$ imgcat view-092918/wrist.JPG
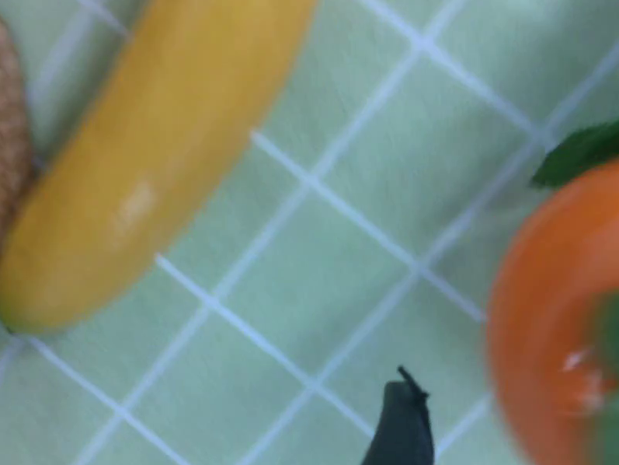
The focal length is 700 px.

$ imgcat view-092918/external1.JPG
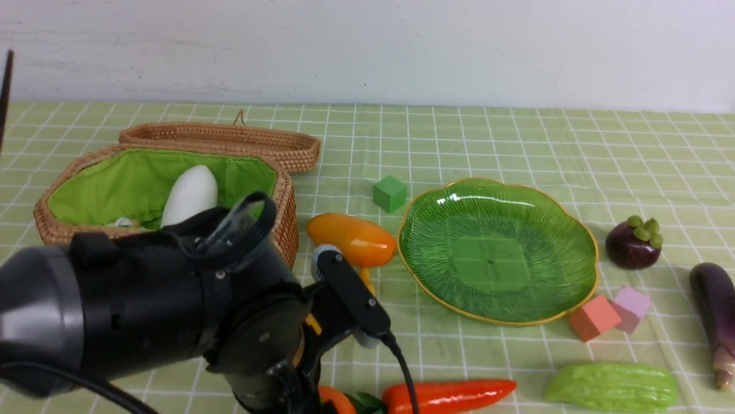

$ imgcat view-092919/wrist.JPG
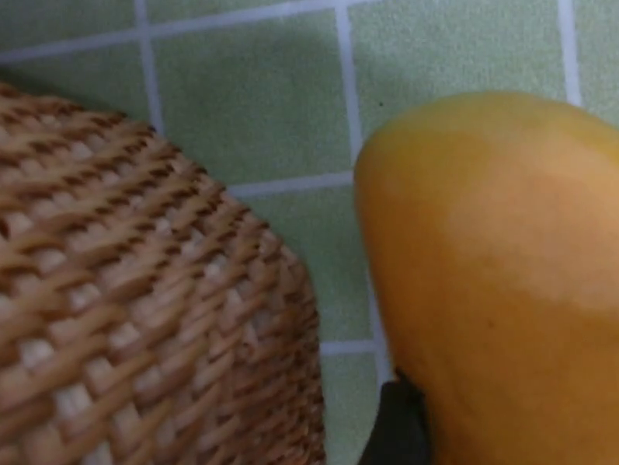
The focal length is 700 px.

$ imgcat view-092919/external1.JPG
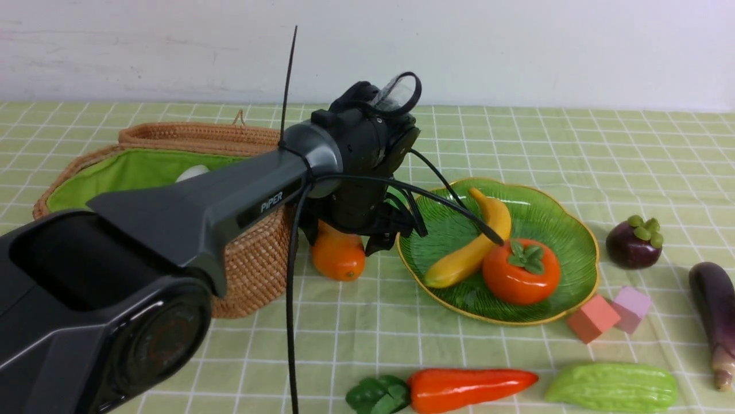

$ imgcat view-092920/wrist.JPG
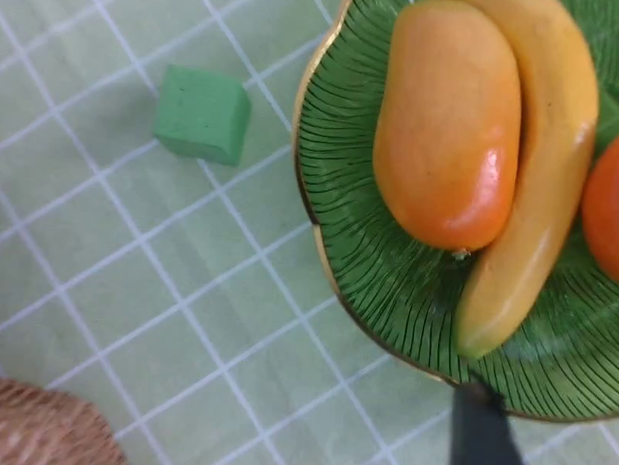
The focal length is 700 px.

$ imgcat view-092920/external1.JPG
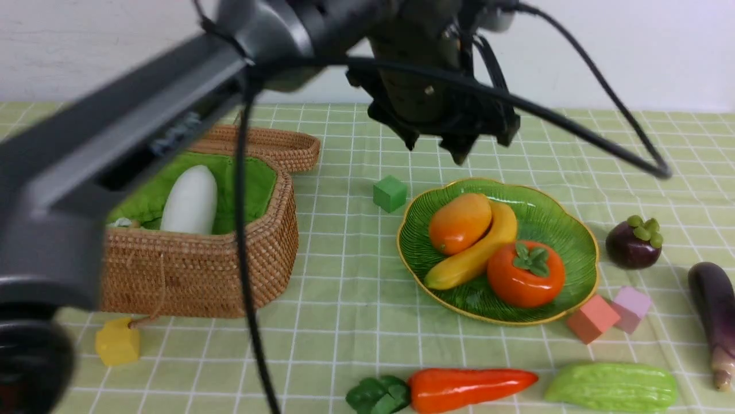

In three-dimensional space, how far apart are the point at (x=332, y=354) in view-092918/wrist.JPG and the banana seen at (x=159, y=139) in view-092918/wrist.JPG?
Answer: 7.4 cm
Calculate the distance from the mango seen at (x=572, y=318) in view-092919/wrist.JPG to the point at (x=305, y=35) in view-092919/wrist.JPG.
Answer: 9.9 cm
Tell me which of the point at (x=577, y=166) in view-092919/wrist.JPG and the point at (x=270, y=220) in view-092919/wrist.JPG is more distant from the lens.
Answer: the point at (x=270, y=220) in view-092919/wrist.JPG
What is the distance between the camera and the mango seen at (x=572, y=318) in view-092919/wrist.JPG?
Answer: 9.8 cm
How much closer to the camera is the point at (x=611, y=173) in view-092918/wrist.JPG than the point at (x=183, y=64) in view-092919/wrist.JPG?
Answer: 5.1 cm
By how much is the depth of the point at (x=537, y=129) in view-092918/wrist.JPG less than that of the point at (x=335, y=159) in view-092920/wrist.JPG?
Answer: 15.0 cm
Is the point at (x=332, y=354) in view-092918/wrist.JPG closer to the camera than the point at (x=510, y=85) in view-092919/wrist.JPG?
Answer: nope
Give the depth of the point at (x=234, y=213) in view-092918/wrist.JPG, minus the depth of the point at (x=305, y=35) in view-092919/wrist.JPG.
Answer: 2.8 cm
